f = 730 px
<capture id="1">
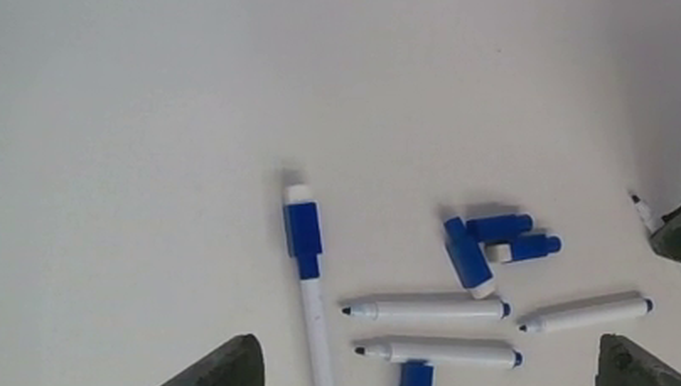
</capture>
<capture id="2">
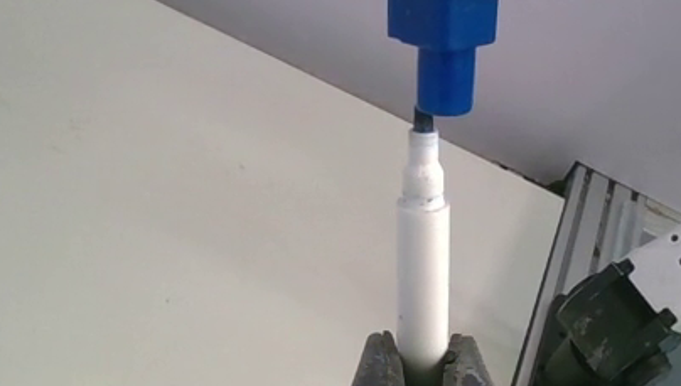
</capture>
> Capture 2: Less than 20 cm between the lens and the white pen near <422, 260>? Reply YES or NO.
YES
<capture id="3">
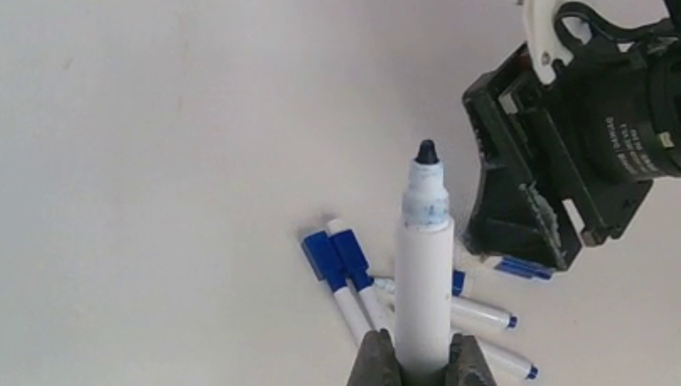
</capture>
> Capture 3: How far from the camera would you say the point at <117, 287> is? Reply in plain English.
Its depth is about 37 cm.
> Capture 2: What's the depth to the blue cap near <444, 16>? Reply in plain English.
About 10 cm from the camera.
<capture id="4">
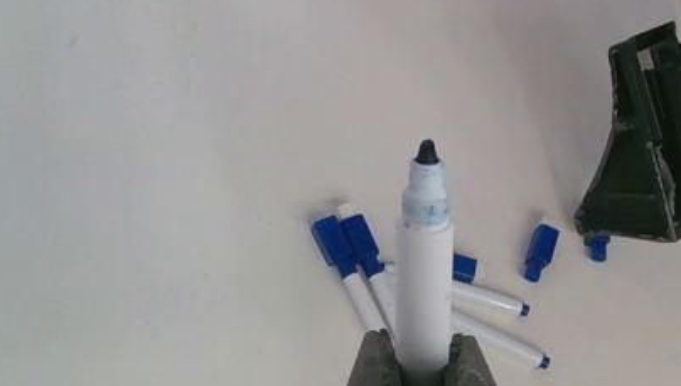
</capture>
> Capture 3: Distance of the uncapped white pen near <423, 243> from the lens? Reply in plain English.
Close to 11 cm.
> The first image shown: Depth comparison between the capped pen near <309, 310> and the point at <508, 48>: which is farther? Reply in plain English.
The point at <508, 48>, by depth.
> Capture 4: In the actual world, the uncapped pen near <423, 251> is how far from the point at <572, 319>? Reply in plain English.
Straight line: 31 cm.
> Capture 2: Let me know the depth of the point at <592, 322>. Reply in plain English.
Roughly 50 cm.
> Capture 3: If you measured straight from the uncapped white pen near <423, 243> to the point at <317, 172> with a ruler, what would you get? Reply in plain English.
Estimated: 32 cm.
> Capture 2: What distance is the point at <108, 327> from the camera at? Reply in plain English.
It's roughly 56 cm from the lens.
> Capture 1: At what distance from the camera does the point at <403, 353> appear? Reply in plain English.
About 33 cm.
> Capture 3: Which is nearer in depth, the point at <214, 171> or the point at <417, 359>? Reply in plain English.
The point at <417, 359> is nearer the lens.
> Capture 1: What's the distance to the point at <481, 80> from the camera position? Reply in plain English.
37 cm from the camera.
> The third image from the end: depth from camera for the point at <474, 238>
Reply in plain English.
It's about 71 cm away.
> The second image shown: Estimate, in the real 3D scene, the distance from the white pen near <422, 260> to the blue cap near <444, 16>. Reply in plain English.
Around 4 cm.
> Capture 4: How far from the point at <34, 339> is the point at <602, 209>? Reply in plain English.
That's roughly 29 cm.
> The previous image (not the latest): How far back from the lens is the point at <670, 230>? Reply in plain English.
The camera is 45 cm from the point at <670, 230>.
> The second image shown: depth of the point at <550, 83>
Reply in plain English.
78 cm, roughly.
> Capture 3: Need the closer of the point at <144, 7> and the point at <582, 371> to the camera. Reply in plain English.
Pretty sure it's the point at <582, 371>.
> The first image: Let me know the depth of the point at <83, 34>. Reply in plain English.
The camera is 32 cm from the point at <83, 34>.
